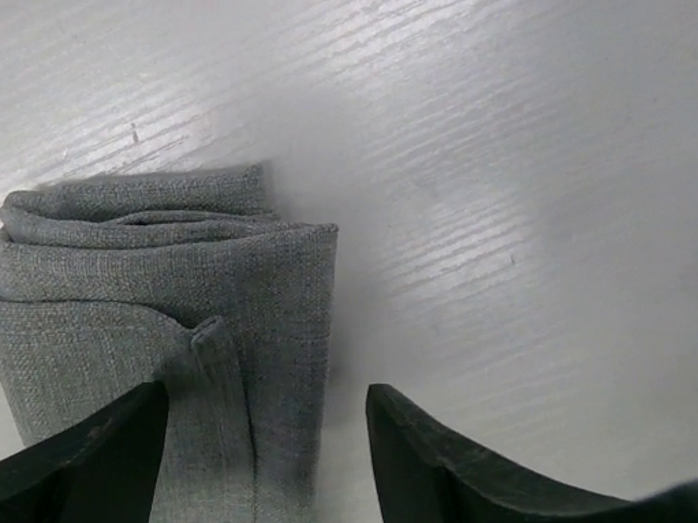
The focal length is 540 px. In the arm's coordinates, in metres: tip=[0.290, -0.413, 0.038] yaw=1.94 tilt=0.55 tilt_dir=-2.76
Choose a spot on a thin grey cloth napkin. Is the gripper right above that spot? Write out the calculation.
Thin grey cloth napkin: at (133, 280)
Spot straight below the gripper: (266, 386)
Offset right in the picture ≈ -0.034 m
Offset up in the picture ≈ 0.032 m
Picture right, in the arm's axes = (cos(yaw), sin(yaw)) = (cos(1.94), sin(1.94)) = (-0.361, 0.933)
Picture up, in the arm's axes = (-sin(yaw), cos(yaw)) = (-0.933, -0.361)
Move = offset right × picture right + offset up × picture up = -0.034 × (-0.361, 0.933) + 0.032 × (-0.933, -0.361) = (-0.018, -0.043) m
New position = tip + move = (0.290, -0.413) + (-0.018, -0.043) = (0.272, -0.456) m
Length of the move = √((-0.018)² + (-0.043)²) = 0.047 m
Lined up (within 0.02 m)? 0.047 ≥ 0.02, so no
